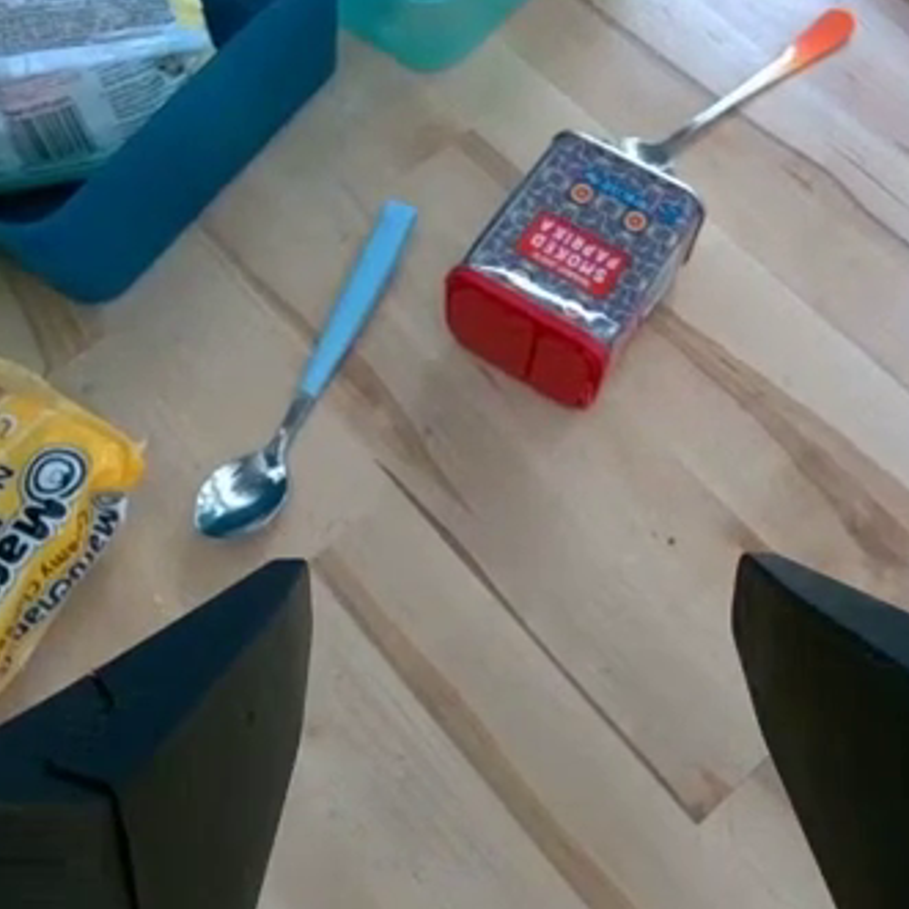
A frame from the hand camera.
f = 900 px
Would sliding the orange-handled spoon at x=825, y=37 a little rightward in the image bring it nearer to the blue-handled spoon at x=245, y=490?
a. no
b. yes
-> a. no
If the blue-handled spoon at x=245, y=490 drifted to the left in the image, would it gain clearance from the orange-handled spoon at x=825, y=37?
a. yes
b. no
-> a. yes
